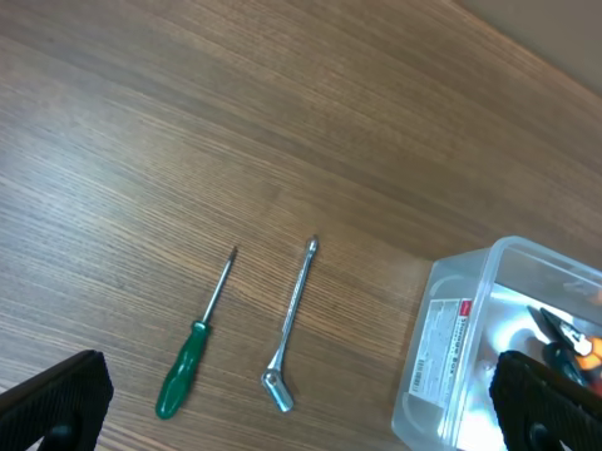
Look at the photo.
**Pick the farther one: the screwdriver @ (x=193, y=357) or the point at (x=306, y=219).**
The point at (x=306, y=219).

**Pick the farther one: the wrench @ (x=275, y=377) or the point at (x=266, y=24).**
The point at (x=266, y=24).

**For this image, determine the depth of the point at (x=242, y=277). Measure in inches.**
13.4 in.

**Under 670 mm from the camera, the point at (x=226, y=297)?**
Yes.

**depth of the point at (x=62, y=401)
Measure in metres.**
0.078 m.

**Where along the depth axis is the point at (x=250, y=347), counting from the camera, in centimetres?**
33.3 cm.

